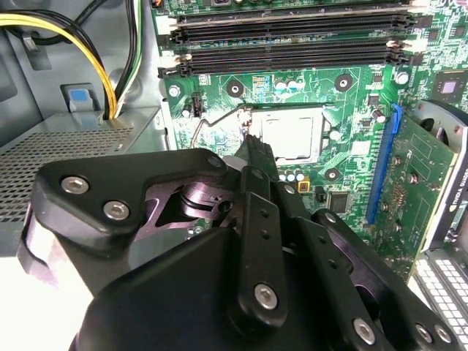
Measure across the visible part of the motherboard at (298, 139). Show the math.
Physical size ≈ 18.0 cm
Edges: (174, 139), (445, 139)
Apparent size = 445 - 174 = 271 px
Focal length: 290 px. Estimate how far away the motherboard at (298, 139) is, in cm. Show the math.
Distance from the camera = focal length * physical size / apparent size = 290 * 18.0 / 271 = 19.3 cm
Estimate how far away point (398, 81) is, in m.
0.196
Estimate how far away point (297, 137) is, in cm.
21.8
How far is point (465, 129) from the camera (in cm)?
14.5
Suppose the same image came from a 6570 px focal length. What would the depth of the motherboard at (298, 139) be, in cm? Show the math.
Distance from the camera = focal length * physical size / apparent size = 6570 * 18.0 / 271 = 436.4 cm
